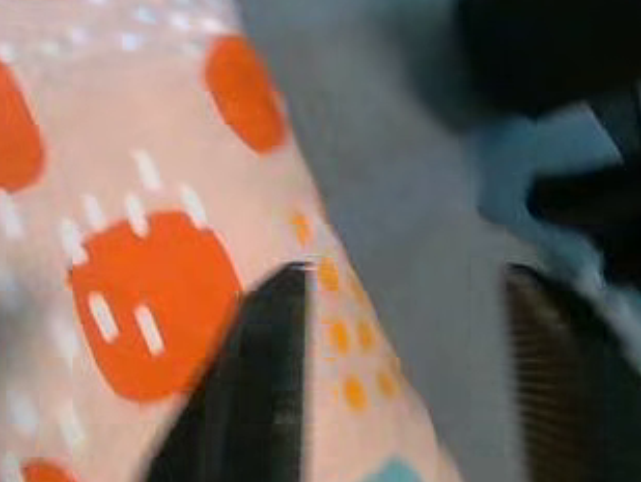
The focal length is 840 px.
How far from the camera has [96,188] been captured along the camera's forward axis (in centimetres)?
27.9

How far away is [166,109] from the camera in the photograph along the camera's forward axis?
0.300m

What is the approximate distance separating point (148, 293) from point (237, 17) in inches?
5.21

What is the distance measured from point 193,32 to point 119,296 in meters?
0.108

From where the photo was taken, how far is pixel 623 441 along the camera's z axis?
79 millimetres

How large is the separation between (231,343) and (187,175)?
0.210 m

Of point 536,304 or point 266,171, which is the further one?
point 266,171

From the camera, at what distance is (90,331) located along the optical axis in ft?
0.870

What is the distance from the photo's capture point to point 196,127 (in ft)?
0.997

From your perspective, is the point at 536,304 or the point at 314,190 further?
the point at 314,190

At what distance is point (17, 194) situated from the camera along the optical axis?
0.875ft

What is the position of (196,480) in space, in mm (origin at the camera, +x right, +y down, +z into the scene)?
(-11, 22, 79)

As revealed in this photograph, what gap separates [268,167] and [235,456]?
0.243 metres

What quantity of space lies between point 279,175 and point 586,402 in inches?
9.66

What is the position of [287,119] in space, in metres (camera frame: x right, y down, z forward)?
(-0.014, -0.052, 0.356)

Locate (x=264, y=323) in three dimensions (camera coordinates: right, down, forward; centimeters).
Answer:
(-0.6, 0.9, 9.5)

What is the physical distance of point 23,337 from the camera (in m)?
0.257

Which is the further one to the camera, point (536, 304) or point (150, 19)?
point (150, 19)

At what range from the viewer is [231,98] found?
31.7 centimetres

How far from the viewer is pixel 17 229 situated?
0.264 meters

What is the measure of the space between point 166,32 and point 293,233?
3.48 inches
